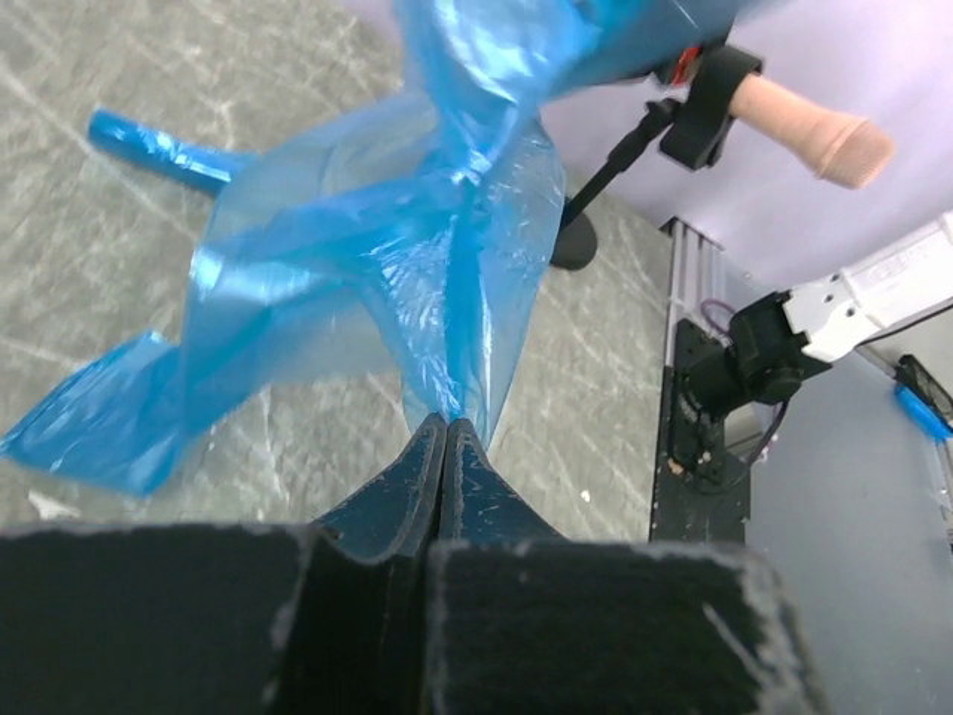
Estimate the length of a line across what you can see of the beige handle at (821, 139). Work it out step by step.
Physical size: about 12.4 cm
Opposite edges: (732, 103), (885, 165)
Size in the image = sqrt((885 - 732)^2 + (165 - 103)^2) = 165 px
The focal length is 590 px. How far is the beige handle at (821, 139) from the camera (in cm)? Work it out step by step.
Depth = focal length * physical size / size in the image = 590 * 12.4 / 165 = 44.3 cm
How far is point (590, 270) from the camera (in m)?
0.667
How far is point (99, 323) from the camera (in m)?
0.379
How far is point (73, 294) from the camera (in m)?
0.380
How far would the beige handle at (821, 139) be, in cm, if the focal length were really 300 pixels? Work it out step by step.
Depth = focal length * physical size / size in the image = 300 * 12.4 / 165 = 22.5 cm
